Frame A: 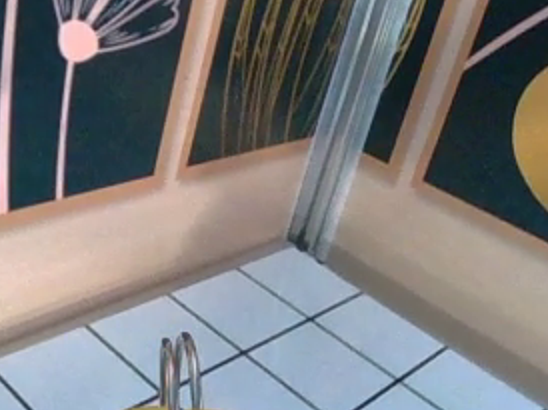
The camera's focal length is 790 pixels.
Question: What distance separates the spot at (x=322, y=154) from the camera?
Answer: approx. 91.8 cm

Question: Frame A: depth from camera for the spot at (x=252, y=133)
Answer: approx. 80.3 cm

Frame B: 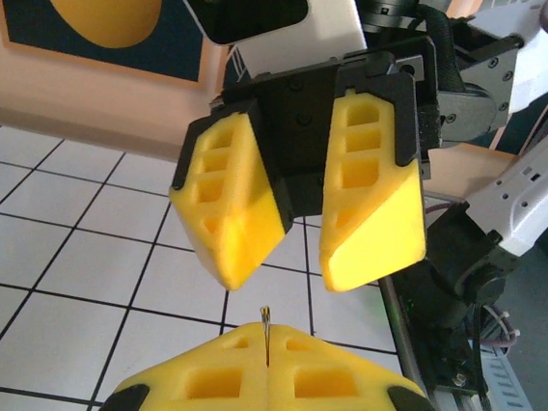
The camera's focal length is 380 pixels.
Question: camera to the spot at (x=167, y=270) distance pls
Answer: approx. 44.6 cm

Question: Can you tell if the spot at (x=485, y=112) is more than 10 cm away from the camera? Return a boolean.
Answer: true

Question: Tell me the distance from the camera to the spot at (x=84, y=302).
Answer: approx. 38.6 cm

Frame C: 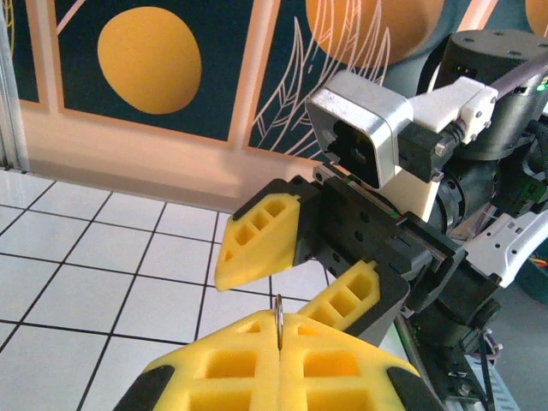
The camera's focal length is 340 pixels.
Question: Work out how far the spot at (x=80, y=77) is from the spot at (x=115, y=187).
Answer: approx. 22.5 cm

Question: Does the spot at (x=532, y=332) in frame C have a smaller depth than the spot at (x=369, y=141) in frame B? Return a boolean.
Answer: false

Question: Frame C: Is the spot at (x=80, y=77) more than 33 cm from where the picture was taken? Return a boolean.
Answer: true

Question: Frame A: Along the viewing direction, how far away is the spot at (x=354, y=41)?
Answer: approx. 86.2 cm

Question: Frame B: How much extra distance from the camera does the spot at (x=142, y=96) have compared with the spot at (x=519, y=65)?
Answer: approx. 41.4 cm

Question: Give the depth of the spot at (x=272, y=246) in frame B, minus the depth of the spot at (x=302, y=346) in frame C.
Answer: 7.9 cm

